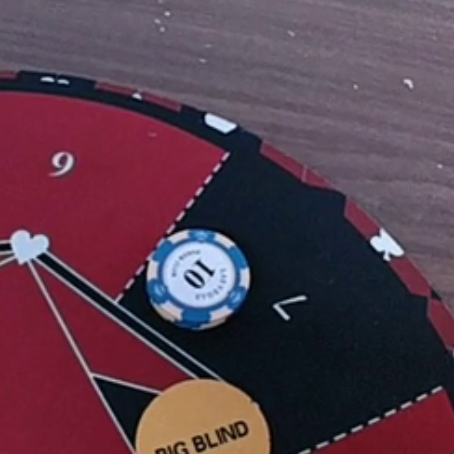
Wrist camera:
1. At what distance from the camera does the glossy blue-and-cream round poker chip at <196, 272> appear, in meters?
0.245 meters.
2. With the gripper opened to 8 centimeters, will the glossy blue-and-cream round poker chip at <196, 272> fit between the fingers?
Yes.
